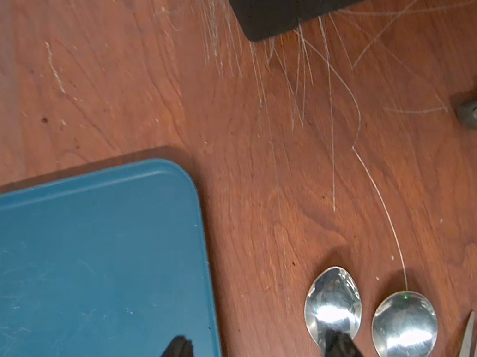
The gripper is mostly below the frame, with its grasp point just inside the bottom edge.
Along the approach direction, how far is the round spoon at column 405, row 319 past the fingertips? Estimated 7.0 cm.
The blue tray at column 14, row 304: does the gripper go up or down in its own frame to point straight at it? It's down.
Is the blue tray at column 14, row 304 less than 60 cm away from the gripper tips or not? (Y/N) Y
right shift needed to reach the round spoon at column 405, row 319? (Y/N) Y
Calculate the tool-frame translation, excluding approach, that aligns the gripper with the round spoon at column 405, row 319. Move 8.4 cm right and 6.7 cm down.
